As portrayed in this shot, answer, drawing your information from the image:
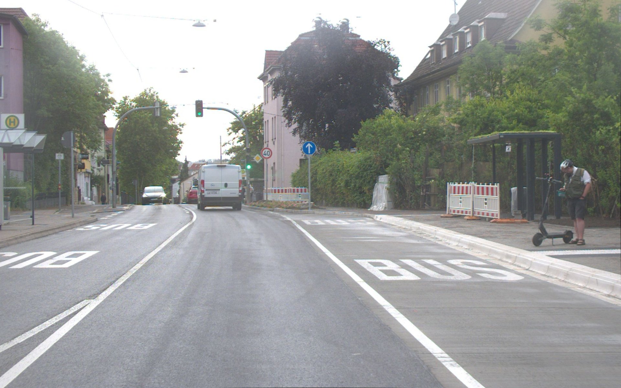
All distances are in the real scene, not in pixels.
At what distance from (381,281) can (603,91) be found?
21762 millimetres

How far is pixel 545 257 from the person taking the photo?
18.4 meters

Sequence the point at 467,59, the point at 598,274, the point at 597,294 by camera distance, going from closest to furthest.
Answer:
the point at 597,294
the point at 598,274
the point at 467,59

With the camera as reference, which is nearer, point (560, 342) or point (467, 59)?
point (560, 342)

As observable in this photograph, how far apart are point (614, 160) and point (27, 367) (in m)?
26.2

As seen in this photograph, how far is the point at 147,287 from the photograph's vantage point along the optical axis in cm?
1536

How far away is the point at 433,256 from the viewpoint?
830 inches

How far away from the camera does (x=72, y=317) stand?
12.2 metres

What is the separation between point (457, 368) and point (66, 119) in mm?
65665

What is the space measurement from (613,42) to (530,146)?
4.11 m

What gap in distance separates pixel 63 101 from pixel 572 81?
3360 centimetres

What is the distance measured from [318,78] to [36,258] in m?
47.9

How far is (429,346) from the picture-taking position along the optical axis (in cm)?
1008

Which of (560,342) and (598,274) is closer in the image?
(560,342)

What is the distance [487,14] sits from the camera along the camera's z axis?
65.8 m

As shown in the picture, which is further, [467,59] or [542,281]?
[467,59]

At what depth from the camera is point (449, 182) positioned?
42.5 meters

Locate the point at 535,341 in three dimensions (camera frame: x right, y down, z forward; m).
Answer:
(2.14, 1.42, 10.44)

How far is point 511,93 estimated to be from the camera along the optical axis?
48486 millimetres

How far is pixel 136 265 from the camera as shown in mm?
19067

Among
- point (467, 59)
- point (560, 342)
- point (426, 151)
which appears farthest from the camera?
point (467, 59)

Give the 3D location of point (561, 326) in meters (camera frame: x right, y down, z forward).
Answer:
(2.61, 1.39, 11.39)

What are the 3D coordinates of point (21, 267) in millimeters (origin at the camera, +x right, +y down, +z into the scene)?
(-4838, 1303, 18662)
